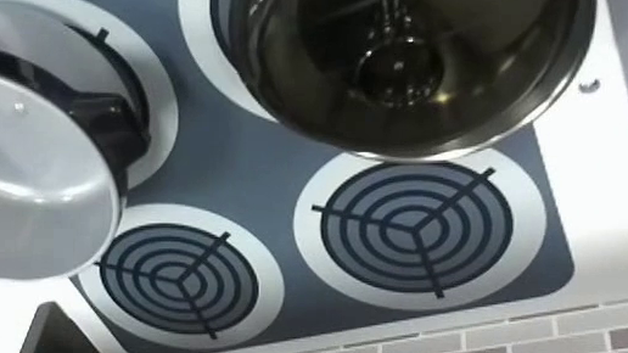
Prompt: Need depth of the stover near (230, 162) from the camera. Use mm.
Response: I'd estimate 440 mm.

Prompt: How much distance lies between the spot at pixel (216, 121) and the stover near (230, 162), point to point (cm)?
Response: Approximately 2.6 cm.

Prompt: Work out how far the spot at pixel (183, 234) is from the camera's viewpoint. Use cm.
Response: The depth is 47.3 cm.

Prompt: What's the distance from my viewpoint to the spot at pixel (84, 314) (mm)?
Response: The camera is 520 mm from the spot at pixel (84, 314).

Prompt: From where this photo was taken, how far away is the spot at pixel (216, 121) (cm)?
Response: The camera is 42.4 cm from the spot at pixel (216, 121).

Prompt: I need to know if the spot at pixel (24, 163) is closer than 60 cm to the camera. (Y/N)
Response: Y

